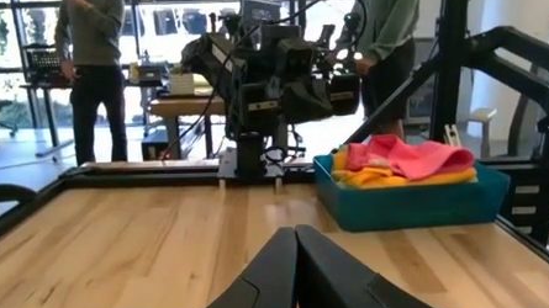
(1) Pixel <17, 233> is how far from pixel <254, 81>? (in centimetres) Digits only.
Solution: 43.3
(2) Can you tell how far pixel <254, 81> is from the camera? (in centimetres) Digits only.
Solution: 66.5
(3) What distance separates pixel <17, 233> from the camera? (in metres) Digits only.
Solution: 0.568
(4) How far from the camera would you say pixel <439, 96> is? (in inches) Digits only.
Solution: 31.8
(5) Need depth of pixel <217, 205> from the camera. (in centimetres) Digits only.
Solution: 66.9
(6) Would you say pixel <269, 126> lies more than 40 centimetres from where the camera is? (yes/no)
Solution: yes
